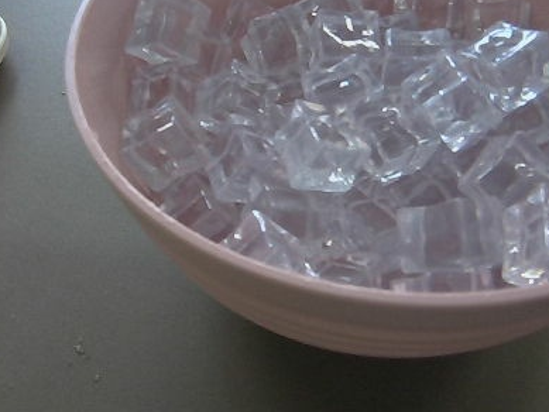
Compare the depth of the spot at x=0, y=72 and the spot at x=184, y=236. Which is farther? Answer in JSON.
Answer:
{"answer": "spot at x=0, y=72"}
Compare the depth of the spot at x=318, y=409 and the spot at x=76, y=95. Which is farther? Answer in JSON.
Answer:
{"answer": "spot at x=318, y=409"}
distance camera the spot at x=364, y=28
Measure in millimeters. Answer in JSON.
Answer:
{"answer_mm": 252}
Need depth of the spot at x=309, y=55 from the camera. Measure in millimeters. Answer in JSON.
Answer:
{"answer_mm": 251}
Estimate depth: the spot at x=172, y=308. Measure in millimeters. Answer in JSON.
Answer:
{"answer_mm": 254}
